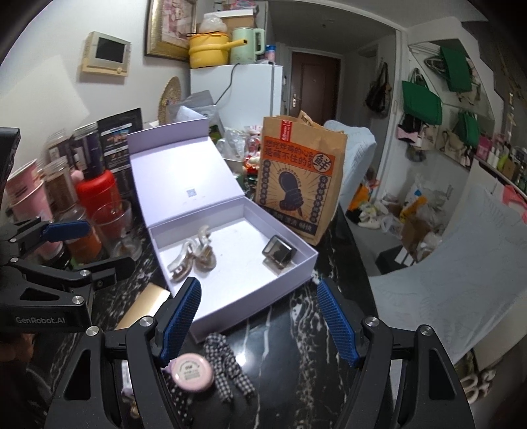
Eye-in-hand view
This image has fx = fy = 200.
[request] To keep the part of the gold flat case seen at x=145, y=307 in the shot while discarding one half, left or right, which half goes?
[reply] right
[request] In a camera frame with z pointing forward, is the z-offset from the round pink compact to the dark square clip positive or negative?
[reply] positive
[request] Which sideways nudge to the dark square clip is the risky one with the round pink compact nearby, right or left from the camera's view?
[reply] left
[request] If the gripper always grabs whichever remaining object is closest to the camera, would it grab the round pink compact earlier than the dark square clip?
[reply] yes
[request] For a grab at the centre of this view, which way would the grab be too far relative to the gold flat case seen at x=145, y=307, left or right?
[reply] right
